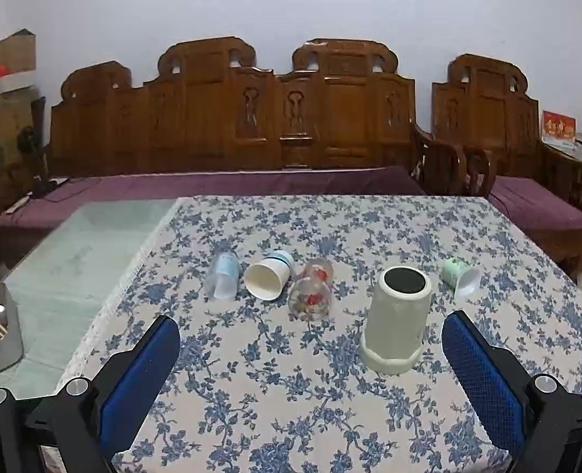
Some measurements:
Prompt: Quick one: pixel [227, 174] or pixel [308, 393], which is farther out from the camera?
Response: Pixel [227, 174]

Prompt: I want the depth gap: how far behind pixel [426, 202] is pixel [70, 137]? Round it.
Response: Around 26 inches

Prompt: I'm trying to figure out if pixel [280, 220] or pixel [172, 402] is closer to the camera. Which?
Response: Pixel [172, 402]

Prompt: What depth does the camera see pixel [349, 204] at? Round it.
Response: Around 36 inches

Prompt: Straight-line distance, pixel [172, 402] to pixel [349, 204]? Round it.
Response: Around 28 inches

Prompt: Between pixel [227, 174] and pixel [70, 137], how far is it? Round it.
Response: Around 43 inches

